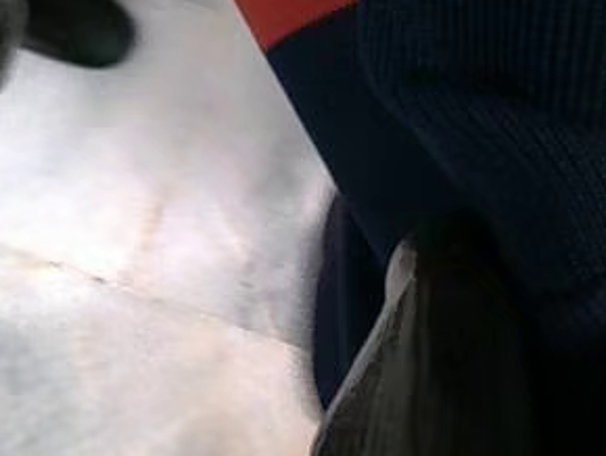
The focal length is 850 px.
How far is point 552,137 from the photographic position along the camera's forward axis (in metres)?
0.07

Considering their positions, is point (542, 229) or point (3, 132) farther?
point (3, 132)

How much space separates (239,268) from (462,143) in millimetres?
758

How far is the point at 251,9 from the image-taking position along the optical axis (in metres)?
0.12

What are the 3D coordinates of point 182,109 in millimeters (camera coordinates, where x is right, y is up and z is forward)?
(-107, 107, 780)

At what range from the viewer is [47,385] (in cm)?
83.3

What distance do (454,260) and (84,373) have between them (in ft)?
2.65

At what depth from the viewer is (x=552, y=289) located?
0.215ft

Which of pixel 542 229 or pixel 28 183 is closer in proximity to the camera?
pixel 542 229

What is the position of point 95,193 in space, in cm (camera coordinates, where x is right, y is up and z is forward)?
(-18.6, 3.1, 79.0)

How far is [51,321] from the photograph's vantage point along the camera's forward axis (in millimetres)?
817

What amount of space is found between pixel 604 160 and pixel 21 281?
79.5 centimetres

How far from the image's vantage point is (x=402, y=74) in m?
0.07

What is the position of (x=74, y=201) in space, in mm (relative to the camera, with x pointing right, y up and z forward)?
(-205, 24, 791)

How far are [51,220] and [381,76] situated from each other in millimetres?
756

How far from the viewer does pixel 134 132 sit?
78.1cm

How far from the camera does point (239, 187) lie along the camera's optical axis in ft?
2.64

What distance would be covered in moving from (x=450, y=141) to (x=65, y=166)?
74.8 centimetres

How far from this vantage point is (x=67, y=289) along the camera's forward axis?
811mm

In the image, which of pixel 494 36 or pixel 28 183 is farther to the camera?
pixel 28 183
